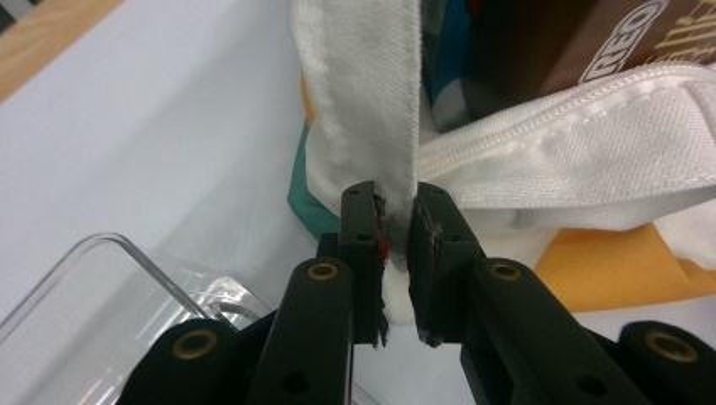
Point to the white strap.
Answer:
[372,102]

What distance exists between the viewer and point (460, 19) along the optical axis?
0.479ft

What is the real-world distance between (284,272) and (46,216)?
136 millimetres

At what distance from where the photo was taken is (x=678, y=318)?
14.7 cm

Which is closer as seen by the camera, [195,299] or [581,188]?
[581,188]

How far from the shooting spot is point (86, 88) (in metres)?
0.22

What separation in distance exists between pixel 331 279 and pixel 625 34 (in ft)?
0.38

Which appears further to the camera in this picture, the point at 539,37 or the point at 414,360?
the point at 414,360

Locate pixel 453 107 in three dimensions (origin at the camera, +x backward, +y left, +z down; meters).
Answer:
(-0.186, -0.048, -0.049)

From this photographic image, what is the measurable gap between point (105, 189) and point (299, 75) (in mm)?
121

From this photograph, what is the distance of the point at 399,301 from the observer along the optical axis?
0.15 m

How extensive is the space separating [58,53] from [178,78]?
11.6 cm

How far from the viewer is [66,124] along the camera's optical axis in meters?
0.21

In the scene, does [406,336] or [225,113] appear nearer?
[406,336]

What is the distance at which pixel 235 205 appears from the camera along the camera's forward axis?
7.24 inches

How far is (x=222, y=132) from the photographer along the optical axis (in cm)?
19.7

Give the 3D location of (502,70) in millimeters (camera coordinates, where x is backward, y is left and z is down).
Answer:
(-142, -56, -52)

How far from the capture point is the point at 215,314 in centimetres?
16.9
